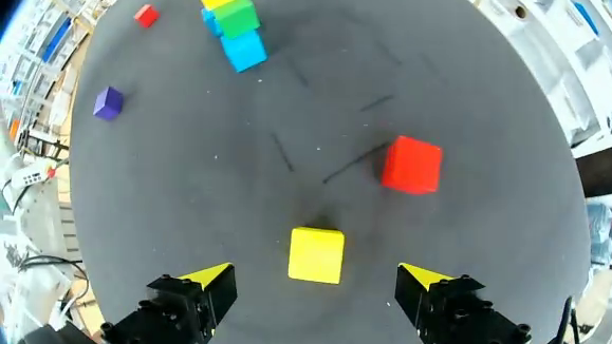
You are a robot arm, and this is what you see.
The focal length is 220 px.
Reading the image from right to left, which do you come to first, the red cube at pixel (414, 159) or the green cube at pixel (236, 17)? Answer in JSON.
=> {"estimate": "the red cube"}
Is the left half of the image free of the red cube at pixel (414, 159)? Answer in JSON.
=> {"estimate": "yes"}
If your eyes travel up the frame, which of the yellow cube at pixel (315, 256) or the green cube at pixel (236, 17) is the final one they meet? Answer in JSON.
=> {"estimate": "the green cube"}
